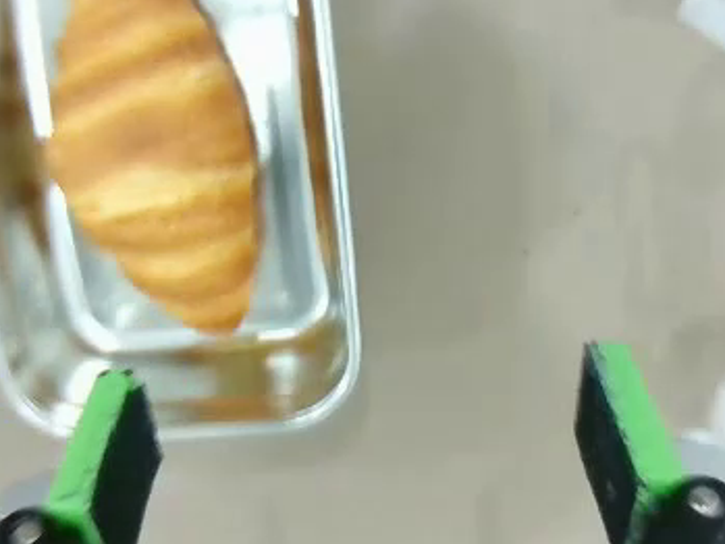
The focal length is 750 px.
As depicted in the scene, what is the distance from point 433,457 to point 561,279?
98mm

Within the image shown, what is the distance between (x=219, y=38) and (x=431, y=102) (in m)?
0.083

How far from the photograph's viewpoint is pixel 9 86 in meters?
0.260

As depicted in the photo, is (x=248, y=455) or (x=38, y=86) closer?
(x=38, y=86)

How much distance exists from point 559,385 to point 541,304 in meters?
0.040

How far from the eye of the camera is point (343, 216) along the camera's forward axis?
277mm

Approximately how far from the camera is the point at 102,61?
0.723ft

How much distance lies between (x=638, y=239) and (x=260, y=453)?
18.5 centimetres

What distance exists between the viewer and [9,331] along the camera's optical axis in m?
0.281

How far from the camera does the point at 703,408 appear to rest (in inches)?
12.73

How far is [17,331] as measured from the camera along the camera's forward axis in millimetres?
291

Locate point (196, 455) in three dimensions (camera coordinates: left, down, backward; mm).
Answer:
(74, 82, -326)

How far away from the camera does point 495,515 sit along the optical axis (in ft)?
1.117

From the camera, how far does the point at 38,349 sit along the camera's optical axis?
0.302 m

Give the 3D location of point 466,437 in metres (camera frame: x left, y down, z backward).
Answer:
(-0.045, 0.073, -0.324)

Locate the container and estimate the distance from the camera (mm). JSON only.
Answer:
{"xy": [300, 113], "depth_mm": 274}

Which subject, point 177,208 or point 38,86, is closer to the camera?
point 177,208

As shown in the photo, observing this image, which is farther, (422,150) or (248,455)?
(248,455)
